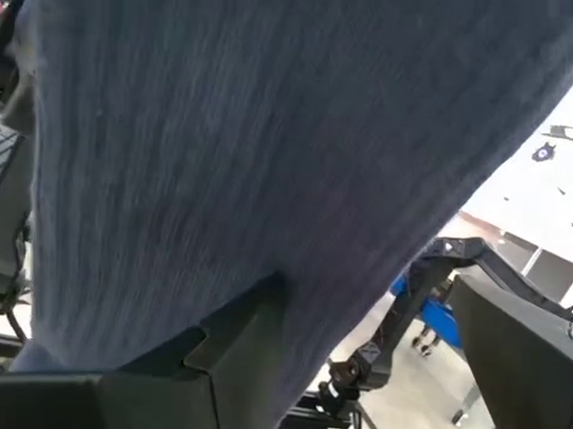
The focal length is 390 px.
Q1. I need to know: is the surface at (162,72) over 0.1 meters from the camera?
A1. No.

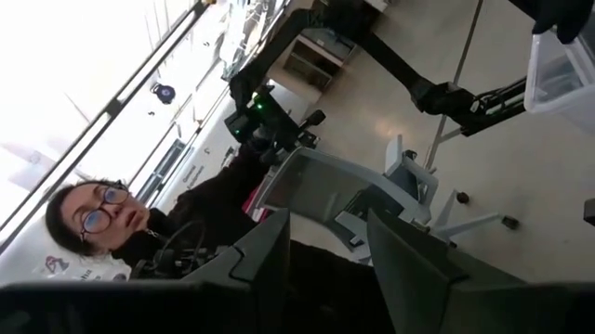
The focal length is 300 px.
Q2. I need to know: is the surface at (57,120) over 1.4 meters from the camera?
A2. Yes.

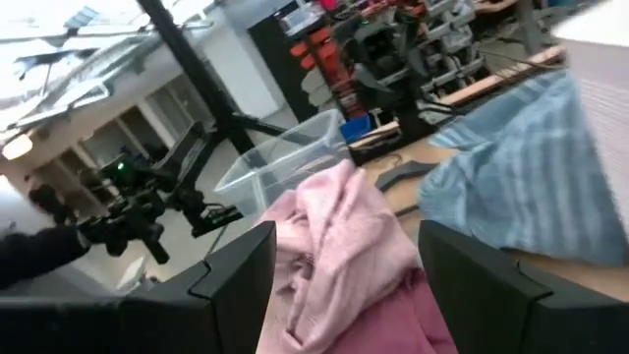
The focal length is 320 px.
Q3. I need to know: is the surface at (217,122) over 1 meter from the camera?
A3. No.

